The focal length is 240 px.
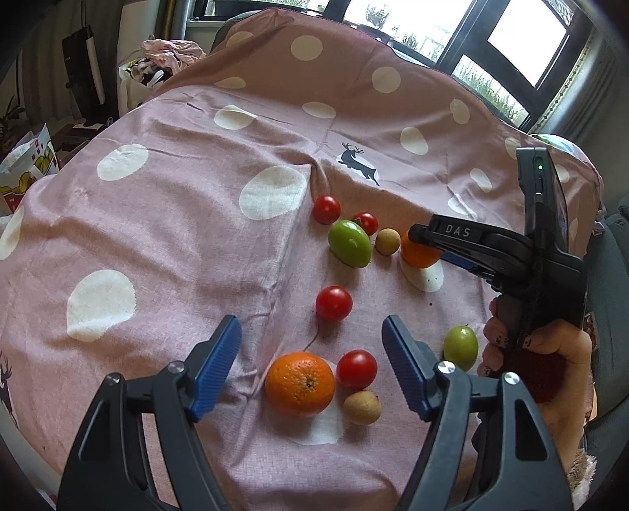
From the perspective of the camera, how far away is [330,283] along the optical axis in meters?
0.206

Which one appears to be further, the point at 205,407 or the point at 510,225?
the point at 510,225

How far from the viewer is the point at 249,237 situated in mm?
185

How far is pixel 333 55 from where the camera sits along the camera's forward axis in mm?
380

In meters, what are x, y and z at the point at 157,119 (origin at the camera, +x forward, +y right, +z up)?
(0.245, -0.222, 0.194)

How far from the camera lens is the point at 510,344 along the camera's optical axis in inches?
4.31

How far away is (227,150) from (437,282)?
0.935ft

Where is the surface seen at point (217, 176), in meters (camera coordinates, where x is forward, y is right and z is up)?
(0.227, -0.102, 0.084)

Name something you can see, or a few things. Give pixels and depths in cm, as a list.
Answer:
- pink cloth (165, 244): 17.2 cm
- red tomato (357, 368): 14.4 cm
- green fruit (349, 244): 20.5 cm
- small tan fruit (387, 242): 23.5 cm

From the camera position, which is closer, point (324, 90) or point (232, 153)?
point (232, 153)

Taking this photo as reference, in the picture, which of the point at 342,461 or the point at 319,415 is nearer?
the point at 342,461

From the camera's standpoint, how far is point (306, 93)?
1.351ft

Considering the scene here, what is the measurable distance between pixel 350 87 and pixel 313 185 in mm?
340

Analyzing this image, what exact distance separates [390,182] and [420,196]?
55 mm

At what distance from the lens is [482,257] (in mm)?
121

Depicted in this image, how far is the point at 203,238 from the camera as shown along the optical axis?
18.6cm

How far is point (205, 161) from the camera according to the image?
0.235 metres

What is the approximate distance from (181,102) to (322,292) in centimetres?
37.9
